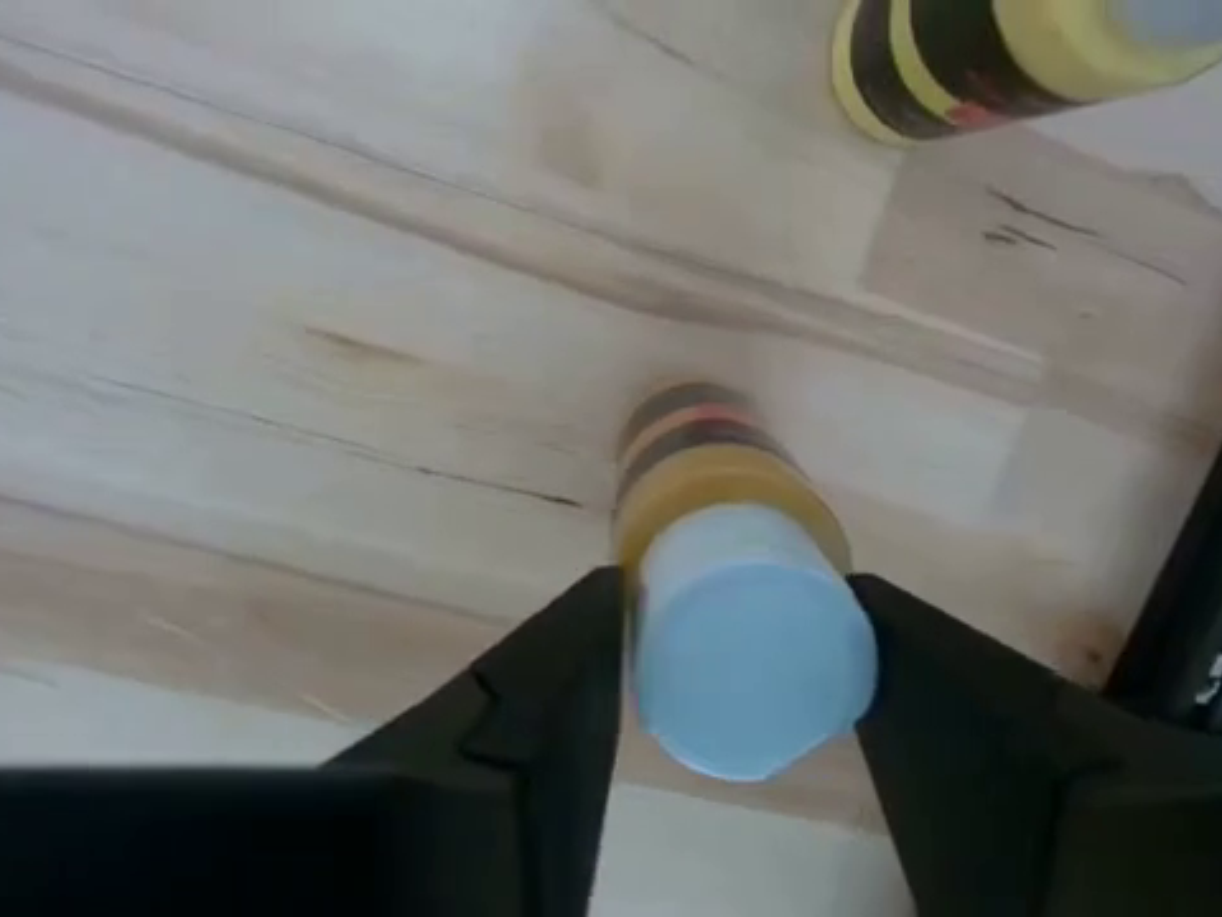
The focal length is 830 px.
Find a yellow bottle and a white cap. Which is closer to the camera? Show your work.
Yellow bottle: pixel (950, 64), depth ~ 12.5 cm
White cap: pixel (757, 658), depth ~ 9.1 cm
Compare the depths: 9.1 < 12.5
Closer: white cap
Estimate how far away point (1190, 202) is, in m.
0.189
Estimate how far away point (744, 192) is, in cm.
17.3
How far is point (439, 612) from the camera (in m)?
0.189
